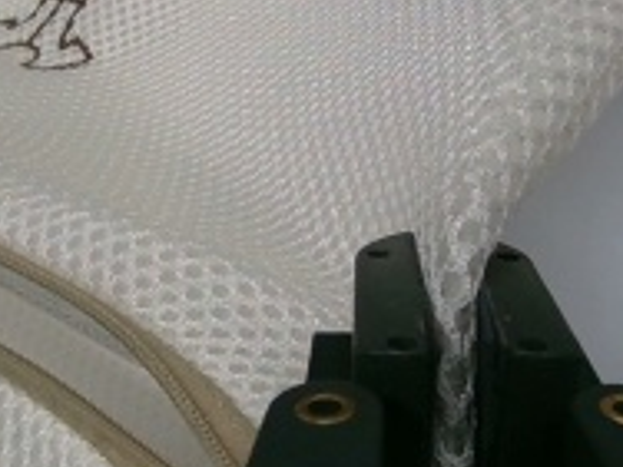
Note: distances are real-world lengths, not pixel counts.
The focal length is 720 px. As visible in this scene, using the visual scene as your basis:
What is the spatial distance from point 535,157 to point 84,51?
0.559ft

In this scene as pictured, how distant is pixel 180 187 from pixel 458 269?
10.8 cm

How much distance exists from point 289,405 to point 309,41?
5.96 inches

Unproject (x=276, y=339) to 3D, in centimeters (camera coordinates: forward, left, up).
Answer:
(11.7, 0.5, -1.7)

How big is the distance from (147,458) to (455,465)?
0.062m

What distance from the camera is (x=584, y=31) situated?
119 mm

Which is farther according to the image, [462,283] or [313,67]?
[313,67]

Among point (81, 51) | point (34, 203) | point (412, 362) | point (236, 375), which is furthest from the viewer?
point (81, 51)

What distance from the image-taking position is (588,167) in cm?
18.4

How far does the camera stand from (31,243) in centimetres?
15.4

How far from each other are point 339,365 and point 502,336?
0.020m

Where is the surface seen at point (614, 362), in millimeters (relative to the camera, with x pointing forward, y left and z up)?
(152, -67, -28)

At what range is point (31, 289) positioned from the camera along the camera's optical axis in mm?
158

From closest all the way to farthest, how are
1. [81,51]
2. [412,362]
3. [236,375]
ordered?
[412,362] < [236,375] < [81,51]

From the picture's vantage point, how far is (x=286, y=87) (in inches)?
7.82

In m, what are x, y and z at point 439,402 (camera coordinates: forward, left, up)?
(0.085, -0.016, -0.020)

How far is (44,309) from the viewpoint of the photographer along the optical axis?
15.9 cm

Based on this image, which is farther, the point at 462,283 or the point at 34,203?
the point at 34,203

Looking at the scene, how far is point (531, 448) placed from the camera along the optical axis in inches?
2.89

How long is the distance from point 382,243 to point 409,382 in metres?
0.034

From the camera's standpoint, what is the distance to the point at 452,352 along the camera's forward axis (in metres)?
0.088

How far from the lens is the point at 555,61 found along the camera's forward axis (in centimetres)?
11.5

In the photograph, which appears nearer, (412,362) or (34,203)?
(412,362)
